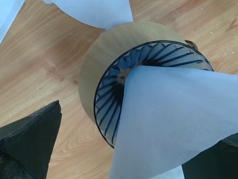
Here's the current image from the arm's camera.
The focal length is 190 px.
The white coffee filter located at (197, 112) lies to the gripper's right.
